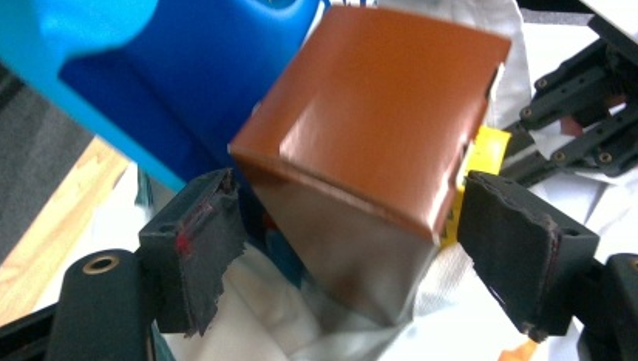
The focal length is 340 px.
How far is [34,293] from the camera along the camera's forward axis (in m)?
0.29

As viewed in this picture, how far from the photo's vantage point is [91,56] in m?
0.07

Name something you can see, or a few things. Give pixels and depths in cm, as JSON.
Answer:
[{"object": "brown box", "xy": [368, 141], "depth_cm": 7.8}]

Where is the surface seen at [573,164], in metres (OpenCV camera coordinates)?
(0.155, -0.010, 0.203)

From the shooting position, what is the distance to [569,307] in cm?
7.0

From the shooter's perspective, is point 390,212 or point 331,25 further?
point 331,25

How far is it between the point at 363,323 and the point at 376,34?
16.1 cm

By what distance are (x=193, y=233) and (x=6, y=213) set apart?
4.730 ft

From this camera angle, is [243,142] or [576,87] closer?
[243,142]

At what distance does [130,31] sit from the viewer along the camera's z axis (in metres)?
0.08

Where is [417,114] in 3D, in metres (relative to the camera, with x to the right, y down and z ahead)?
(0.024, -0.016, 0.080)

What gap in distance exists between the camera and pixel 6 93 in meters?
1.40

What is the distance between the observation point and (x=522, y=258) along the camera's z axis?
7.4cm

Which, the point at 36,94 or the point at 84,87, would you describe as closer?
the point at 84,87

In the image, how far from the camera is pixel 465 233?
3.79 inches

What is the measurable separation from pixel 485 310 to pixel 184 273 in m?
0.17

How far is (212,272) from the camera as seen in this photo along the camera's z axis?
79mm

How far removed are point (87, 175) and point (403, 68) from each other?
1.220 ft
